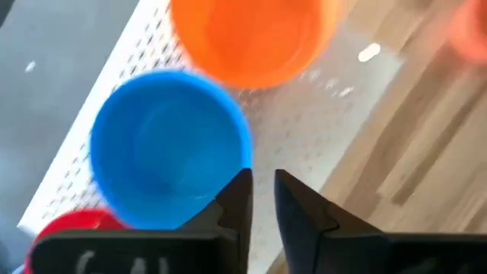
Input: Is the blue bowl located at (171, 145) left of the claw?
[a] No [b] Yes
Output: [b]
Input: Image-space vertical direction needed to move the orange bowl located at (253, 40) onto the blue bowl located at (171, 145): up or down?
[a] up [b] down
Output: [b]
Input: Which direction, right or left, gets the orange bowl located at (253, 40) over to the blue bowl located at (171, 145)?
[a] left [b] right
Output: [a]
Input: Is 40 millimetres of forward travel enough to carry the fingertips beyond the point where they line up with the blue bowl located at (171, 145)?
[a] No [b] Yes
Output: [a]
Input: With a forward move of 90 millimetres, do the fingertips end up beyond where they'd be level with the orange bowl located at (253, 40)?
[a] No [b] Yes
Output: [a]
